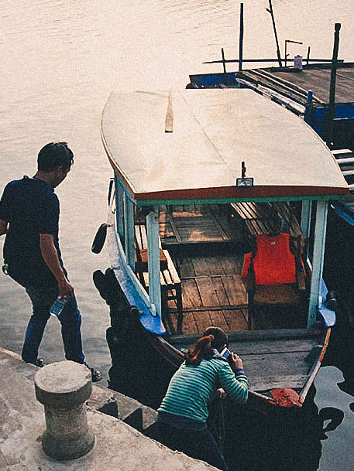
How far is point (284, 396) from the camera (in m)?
7.207
